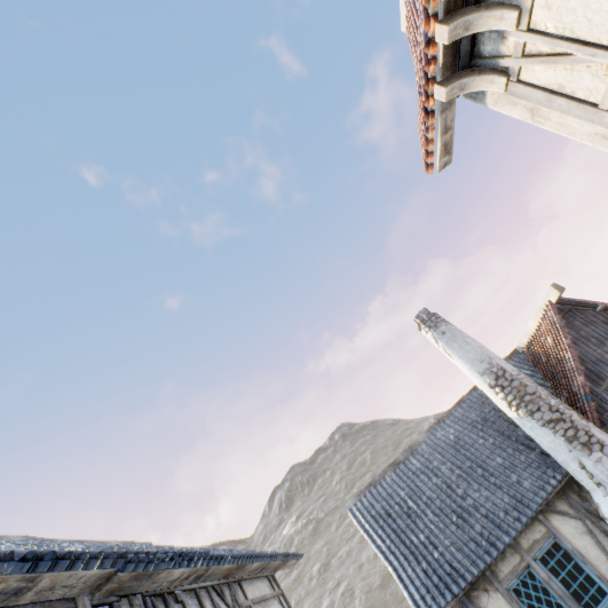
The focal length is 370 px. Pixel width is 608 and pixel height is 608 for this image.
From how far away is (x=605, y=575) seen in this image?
7108mm

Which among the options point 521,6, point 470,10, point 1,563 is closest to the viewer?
point 1,563

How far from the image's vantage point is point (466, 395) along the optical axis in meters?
11.7

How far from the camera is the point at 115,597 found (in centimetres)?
408

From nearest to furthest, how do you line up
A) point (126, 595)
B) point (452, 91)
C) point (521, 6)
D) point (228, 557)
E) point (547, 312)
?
point (521, 6)
point (452, 91)
point (126, 595)
point (228, 557)
point (547, 312)

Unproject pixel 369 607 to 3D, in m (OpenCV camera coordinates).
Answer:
(6.91, 31.57, 37.07)

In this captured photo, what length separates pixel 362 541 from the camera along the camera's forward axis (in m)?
55.6

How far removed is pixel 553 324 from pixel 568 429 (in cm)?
298

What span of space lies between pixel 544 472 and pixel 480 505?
169cm

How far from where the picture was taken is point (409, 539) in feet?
28.7

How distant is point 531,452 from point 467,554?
296 cm

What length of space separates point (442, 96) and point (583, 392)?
794 cm

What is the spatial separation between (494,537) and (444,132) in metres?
8.24

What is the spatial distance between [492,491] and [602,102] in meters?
8.69

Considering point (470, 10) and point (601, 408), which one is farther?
point (601, 408)

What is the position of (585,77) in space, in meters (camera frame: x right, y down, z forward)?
(2.39, -1.91, 2.99)

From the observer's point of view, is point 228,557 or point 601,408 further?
point 601,408

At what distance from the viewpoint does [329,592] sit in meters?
47.4

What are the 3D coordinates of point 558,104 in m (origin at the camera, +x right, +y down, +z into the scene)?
(2.35, -1.83, 3.27)

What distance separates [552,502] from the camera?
7995 mm

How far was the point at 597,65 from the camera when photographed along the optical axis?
2.87m

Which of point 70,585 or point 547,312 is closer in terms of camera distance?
point 70,585

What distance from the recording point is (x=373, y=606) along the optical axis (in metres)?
36.8
